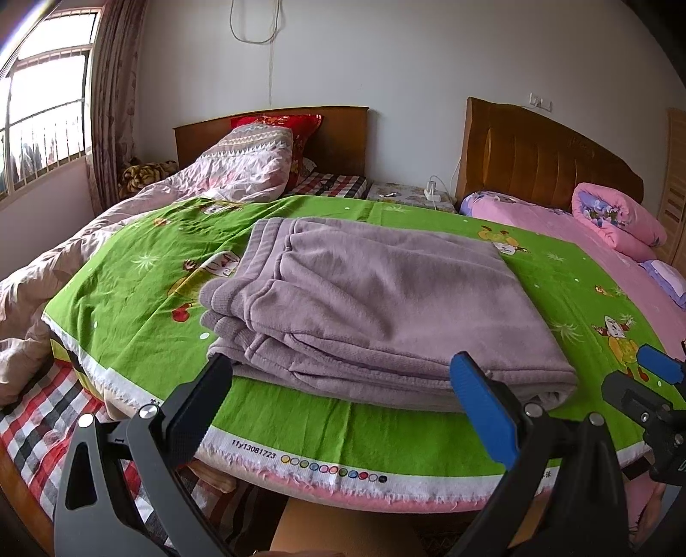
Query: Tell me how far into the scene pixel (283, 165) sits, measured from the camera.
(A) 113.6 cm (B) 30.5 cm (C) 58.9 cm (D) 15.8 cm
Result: (A)
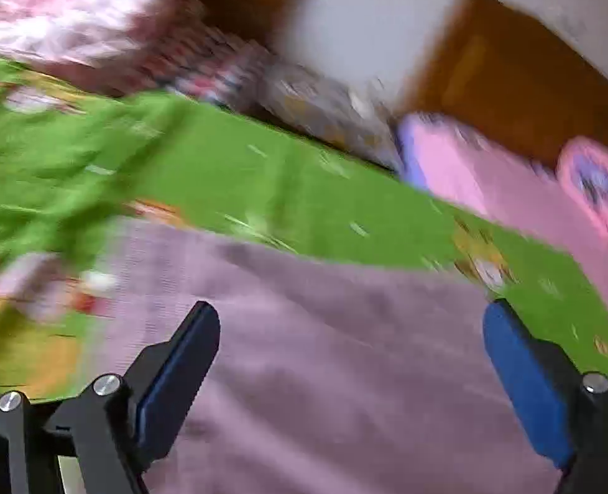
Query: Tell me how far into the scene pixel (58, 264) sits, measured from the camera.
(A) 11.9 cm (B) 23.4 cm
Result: (B)
